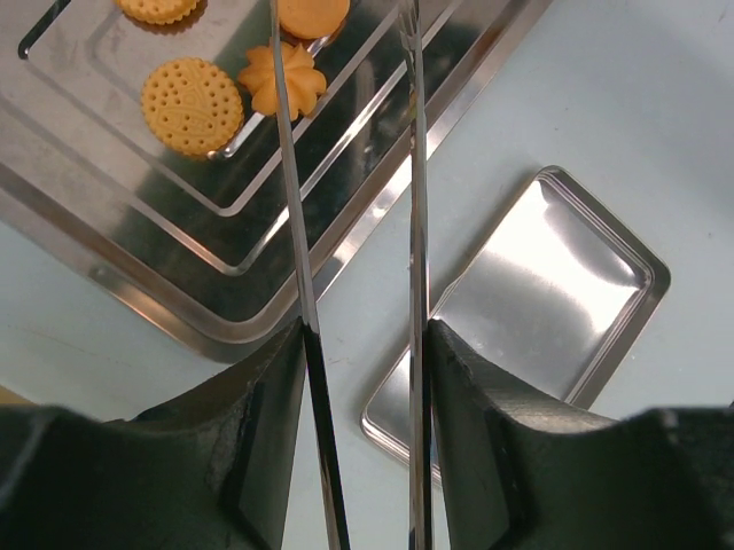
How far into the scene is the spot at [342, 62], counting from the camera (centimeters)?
24.8 cm.

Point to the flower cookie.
[303, 83]

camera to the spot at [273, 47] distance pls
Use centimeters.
23.3 cm.

